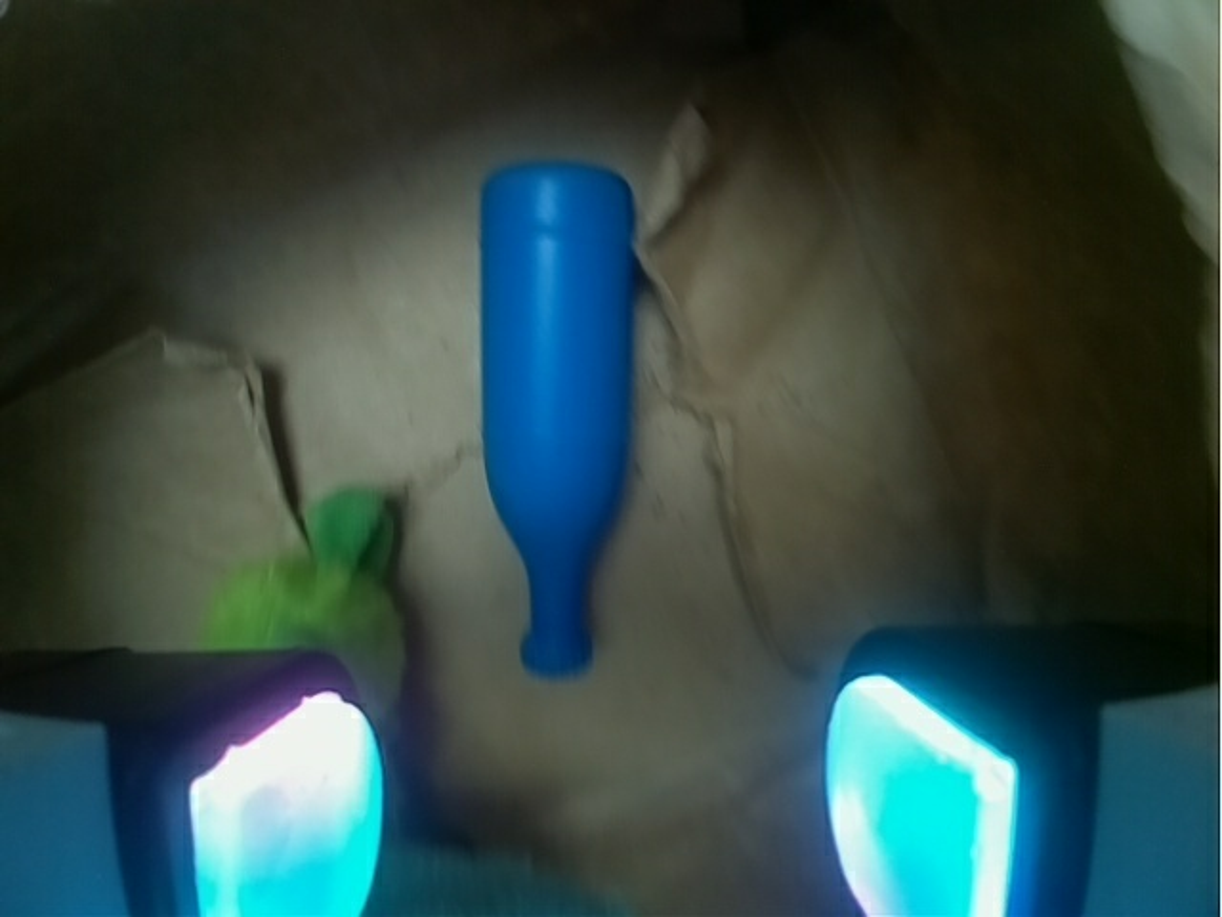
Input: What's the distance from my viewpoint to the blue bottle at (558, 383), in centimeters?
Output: Somewhere near 13.3 cm.
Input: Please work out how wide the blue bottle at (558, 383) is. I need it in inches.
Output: About 1.3 in across.
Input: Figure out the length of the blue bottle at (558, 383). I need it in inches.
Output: Maybe 4.4 in.
